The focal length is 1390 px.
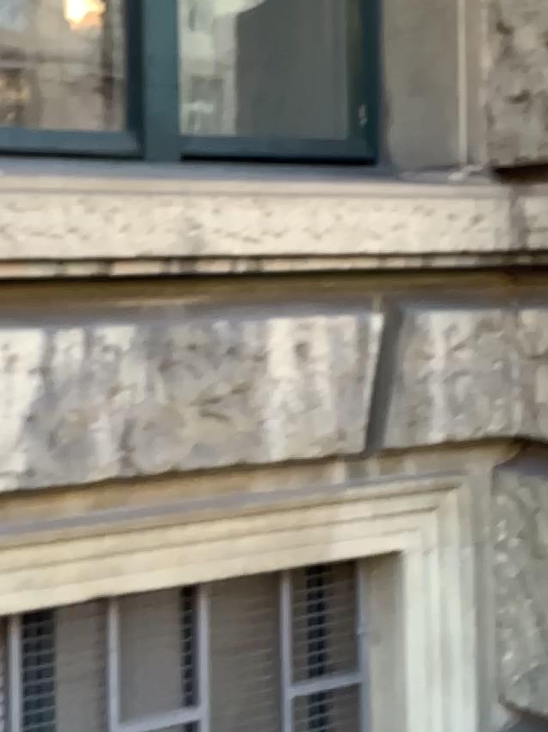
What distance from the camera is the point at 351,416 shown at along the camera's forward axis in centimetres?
241

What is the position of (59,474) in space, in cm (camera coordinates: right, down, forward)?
(-32, 16, 213)

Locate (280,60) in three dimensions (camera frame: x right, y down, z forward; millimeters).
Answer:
(16, -795, 3570)

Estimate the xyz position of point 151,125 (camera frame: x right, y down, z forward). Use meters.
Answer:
(-0.23, -0.44, 2.52)

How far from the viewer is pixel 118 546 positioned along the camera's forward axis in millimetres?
2228

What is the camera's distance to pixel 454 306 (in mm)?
2465

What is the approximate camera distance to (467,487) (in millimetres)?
2589

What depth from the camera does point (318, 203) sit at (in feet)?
7.49

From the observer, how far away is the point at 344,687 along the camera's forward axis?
2736 millimetres

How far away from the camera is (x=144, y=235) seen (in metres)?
2.14

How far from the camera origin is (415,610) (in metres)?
2.62

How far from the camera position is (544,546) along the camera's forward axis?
101 inches
